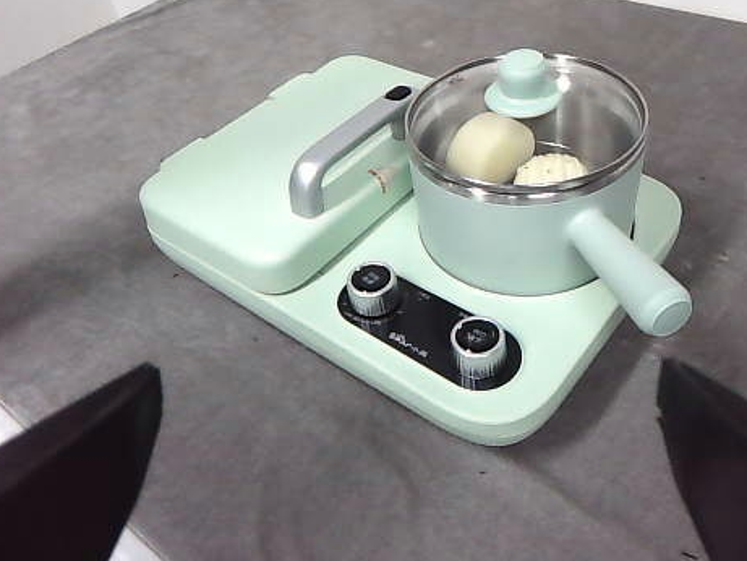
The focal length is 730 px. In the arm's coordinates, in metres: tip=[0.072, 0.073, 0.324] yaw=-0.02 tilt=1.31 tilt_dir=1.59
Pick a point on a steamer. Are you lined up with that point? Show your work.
Steamer: at (514, 231)
Where the gripper would land if lowered straight down: below the picture
Offset right in the picture ≈ 0.040 m
Offset up in the picture ≈ 0.265 m
Picture right, in the arm's axes = (cos(yaw), sin(yaw)) = (cos(-0.02), sin(-0.02)) = (1.000, -0.020)
Picture up, in the arm's axes = (-sin(yaw), cos(yaw)) = (0.020, 1.000)
Move = offset right * picture right + offset up * picture up = 0.040 * (1.000, -0.020) + 0.265 * (0.020, 1.000) = (0.045, 0.264) m
Goal = tip + move = (0.072, 0.073) + (0.045, 0.264) = (0.117, 0.337) m
Length of the move = sqrt(0.045^2 + 0.264^2) = 0.268 m
Lined up (within 0.02 m)? 0.268 >= 0.02, so no
